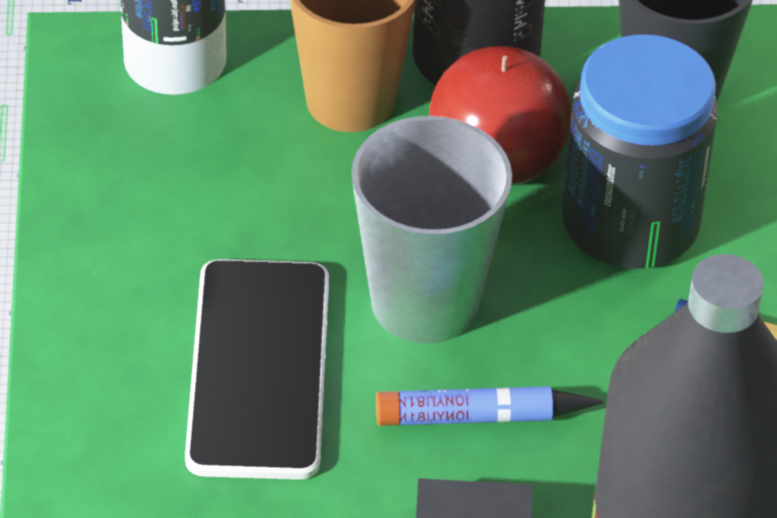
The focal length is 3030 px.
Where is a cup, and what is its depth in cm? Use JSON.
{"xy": [431, 194], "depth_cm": 164.5}
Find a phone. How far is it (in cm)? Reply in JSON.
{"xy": [258, 370], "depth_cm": 161.9}
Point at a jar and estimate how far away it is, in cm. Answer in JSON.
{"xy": [639, 151], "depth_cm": 160.8}
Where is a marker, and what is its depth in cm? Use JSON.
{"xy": [477, 405], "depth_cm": 159.7}
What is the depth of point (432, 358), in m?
1.638
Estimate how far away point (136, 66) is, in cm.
175.9
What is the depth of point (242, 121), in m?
1.751
